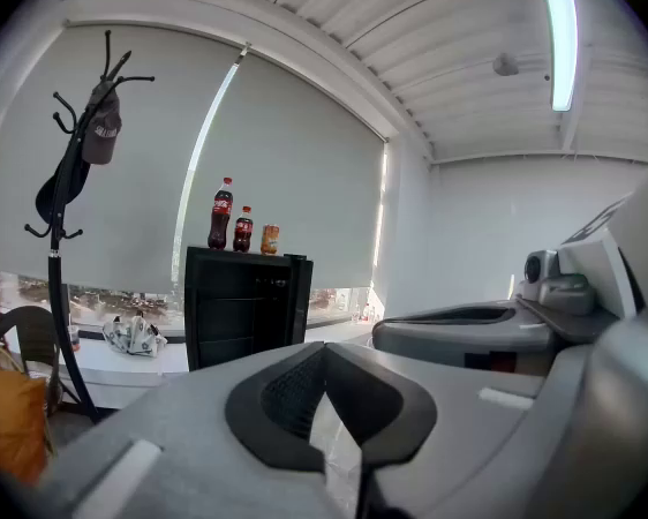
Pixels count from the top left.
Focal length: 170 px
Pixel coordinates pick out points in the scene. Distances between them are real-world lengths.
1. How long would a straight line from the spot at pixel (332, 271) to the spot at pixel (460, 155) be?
2.57 metres
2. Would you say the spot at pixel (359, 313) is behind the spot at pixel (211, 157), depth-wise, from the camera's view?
yes
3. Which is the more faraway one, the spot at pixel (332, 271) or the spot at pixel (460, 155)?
the spot at pixel (460, 155)
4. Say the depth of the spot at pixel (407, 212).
1.87 metres
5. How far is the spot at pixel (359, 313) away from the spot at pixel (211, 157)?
1.86 metres
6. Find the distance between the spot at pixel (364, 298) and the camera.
1.87 metres
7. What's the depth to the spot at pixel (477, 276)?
1.87 metres
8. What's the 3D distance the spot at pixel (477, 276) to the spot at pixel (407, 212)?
1.33 metres
